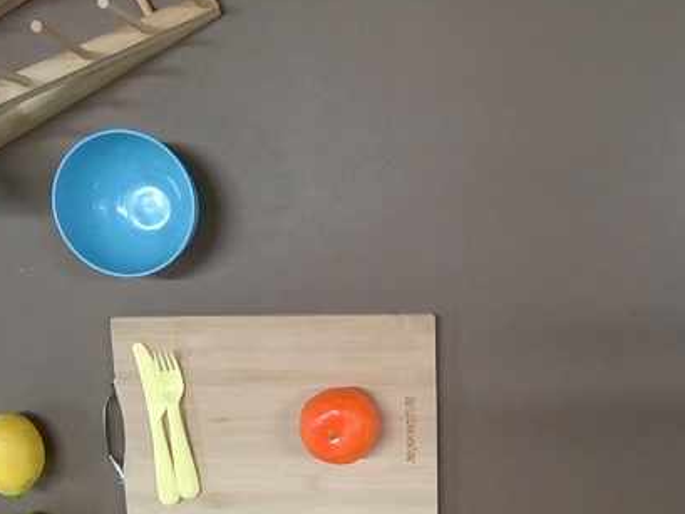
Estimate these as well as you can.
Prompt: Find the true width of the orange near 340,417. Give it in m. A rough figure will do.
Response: 0.08 metres

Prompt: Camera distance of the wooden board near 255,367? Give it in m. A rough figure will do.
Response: 0.66 metres

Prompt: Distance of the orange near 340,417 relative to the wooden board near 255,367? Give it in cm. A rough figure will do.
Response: 12 centimetres

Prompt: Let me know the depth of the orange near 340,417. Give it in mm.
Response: 613 millimetres

